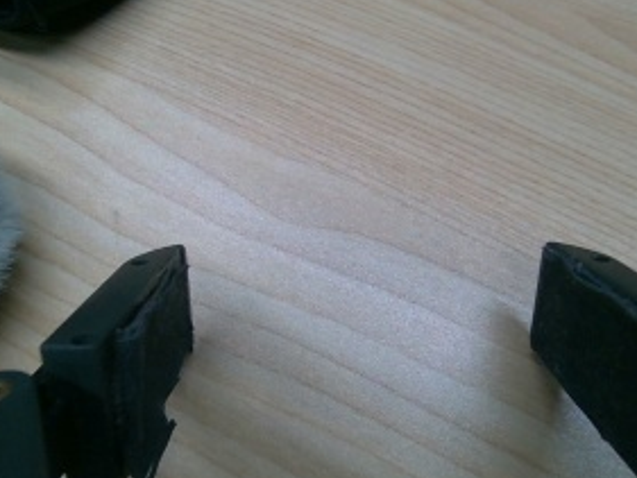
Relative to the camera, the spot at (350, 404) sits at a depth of 10.1 cm.
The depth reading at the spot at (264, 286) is 11.3 cm.
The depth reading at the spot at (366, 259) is 11.7 cm.
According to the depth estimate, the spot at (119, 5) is 16.1 cm from the camera.
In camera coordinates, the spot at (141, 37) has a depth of 15.4 cm.
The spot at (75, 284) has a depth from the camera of 11.3 cm.
